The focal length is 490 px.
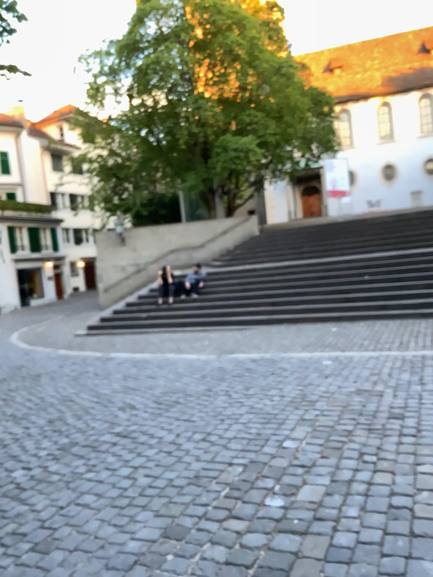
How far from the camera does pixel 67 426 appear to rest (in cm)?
474

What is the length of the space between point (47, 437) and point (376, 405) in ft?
9.90

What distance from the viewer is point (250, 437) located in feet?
12.8

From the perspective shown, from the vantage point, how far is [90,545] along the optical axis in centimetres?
258

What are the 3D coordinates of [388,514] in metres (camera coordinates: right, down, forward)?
(0.91, 1.22, 2.57)

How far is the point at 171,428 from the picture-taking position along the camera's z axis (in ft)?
14.3

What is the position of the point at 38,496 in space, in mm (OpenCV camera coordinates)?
(-1184, 1428, 3250)

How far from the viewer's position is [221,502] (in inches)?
114

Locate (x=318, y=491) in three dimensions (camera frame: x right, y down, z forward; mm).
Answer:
(609, 1244, 2891)

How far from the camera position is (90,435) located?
4398mm

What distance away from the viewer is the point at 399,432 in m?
3.69

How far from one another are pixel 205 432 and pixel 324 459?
3.82 ft

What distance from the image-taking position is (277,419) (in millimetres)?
4301

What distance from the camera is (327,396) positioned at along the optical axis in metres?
4.82
